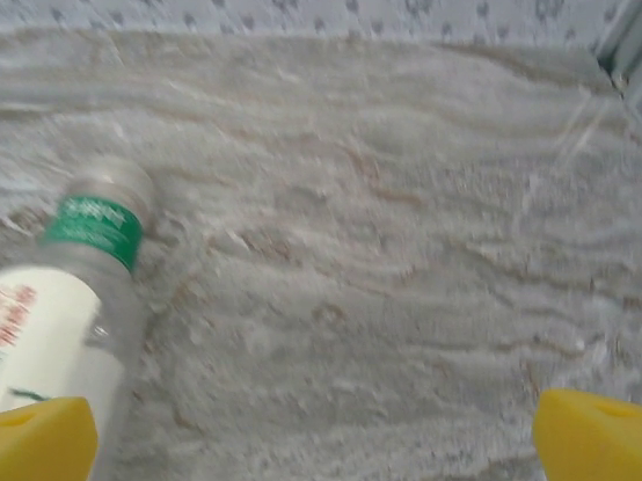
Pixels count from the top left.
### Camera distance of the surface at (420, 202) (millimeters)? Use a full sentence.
The surface at (420, 202) sits 275 millimeters from the camera.

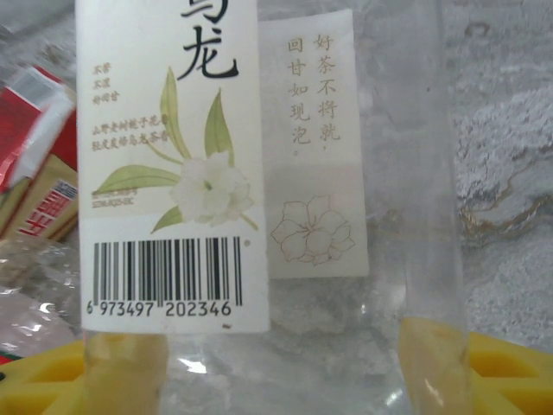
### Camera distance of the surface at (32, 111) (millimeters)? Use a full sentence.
The surface at (32, 111) sits 177 millimeters from the camera.

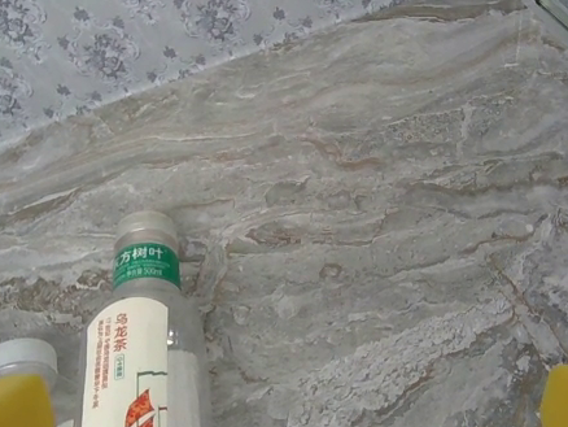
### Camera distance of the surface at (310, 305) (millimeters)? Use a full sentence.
The surface at (310, 305) sits 311 millimeters from the camera.

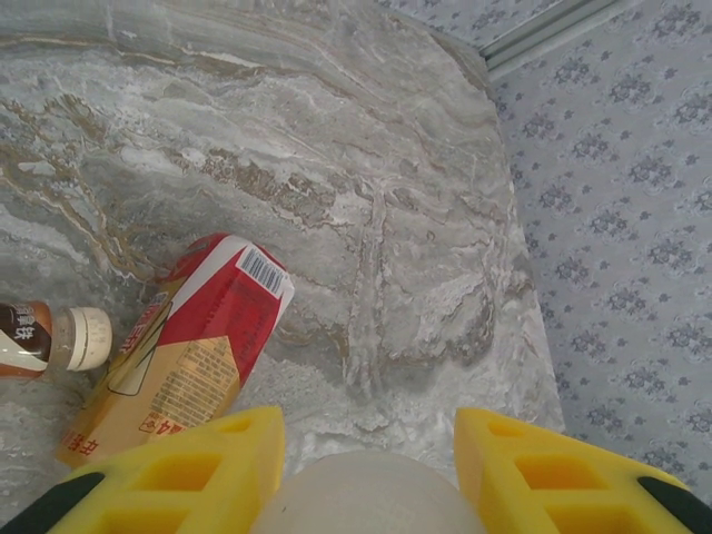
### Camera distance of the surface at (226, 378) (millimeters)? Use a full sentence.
The surface at (226, 378) sits 229 millimeters from the camera.

